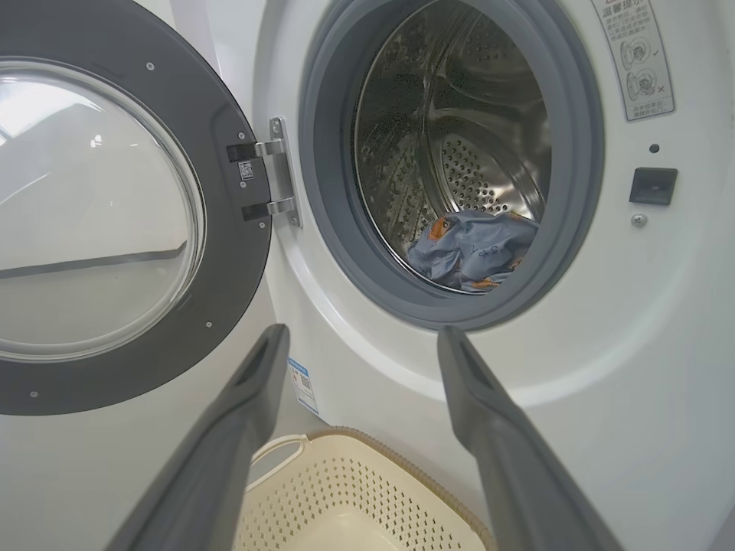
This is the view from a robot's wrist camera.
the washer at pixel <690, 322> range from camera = 0.233 m
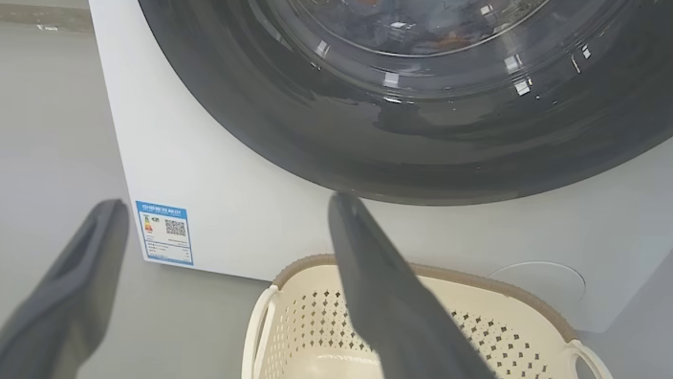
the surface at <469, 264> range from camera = 0.570 m
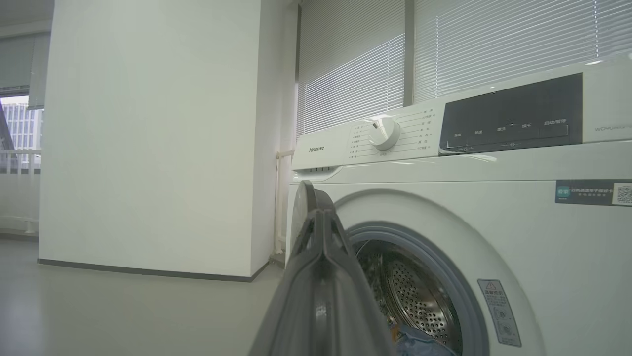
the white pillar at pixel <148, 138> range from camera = 1.643 m
